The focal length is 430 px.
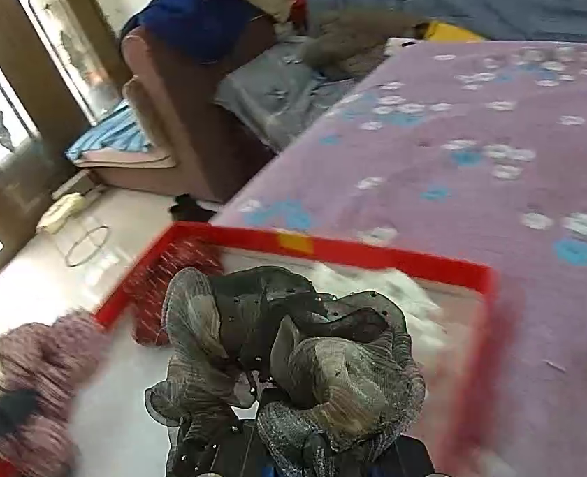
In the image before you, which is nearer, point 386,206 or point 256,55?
point 386,206

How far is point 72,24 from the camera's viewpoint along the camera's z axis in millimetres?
2898

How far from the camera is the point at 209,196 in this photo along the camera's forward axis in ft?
6.49

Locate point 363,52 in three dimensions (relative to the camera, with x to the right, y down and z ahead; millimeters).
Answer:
(258, -730, 1543)

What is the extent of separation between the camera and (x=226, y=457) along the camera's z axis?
8.7 cm

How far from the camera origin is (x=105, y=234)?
2381 millimetres

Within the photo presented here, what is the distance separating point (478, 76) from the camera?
46.7 cm

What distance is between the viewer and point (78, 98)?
3.09m

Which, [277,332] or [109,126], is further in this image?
[109,126]

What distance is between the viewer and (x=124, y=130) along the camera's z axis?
2369mm

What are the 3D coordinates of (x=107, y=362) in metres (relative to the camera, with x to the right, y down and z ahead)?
(-0.141, 0.090, 0.293)

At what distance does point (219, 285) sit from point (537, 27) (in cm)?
151.6

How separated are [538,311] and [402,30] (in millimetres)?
1527

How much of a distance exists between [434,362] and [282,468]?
129mm

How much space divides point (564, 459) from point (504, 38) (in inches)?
58.97

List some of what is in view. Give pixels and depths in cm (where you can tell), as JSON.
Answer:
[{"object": "purple flowered cloth", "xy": [569, 144], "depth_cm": 31.7}, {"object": "grey mesh scrunchie", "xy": [296, 360]}, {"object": "plaid scrunchie", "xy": [48, 367], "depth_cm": 18.2}]

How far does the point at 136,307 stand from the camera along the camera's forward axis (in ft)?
0.92

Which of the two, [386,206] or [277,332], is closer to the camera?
[277,332]
